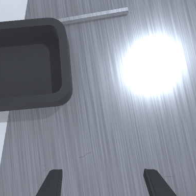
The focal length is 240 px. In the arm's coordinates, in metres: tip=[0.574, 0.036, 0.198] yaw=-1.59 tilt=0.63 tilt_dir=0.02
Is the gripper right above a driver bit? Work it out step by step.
Driver bit: pixel (94, 16)
Spot straight below the gripper: (96, 155)
Error right in the image ~ -0.002 m
Error up in the image ~ 0.141 m
Image right, in the arm's axes = (cos(yaw), sin(yaw)) = (cos(-1.59), sin(-1.59)) = (-0.019, -1.000)
Image up, in the arm's axes = (-sin(yaw), cos(yaw)) = (1.000, -0.019)
Move = error right * image right + error up * image up = -0.002 * (-0.019, -1.000) + 0.141 * (1.000, -0.019) = (0.141, -0.001) m
New position = tip + move = (0.574, 0.036) + (0.141, -0.001) = (0.715, 0.035) m
Length of the move = sqrt(0.141**2 + (-0.001)**2) = 0.141 m
Lined up (within 0.02 m)? 0.141 >= 0.02, so no
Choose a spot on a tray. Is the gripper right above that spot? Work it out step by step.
Tray: pixel (12, 66)
Spot straight below the gripper: (96, 155)
Error right in the image ~ -0.085 m
Error up in the image ~ 0.088 m
Image right, in the arm's axes = (cos(yaw), sin(yaw)) = (cos(-1.59), sin(-1.59)) = (-0.019, -1.000)
Image up, in the arm's axes = (-sin(yaw), cos(yaw)) = (1.000, -0.019)
Move = error right * image right + error up * image up = -0.085 * (-0.019, -1.000) + 0.088 * (1.000, -0.019) = (0.090, 0.083) m
New position = tip + move = (0.574, 0.036) + (0.090, 0.083) = (0.664, 0.119) m
Length of the move = sqrt(0.090**2 + 0.083**2) = 0.122 m
Lined up (within 0.02 m)? 0.122 >= 0.02, so no
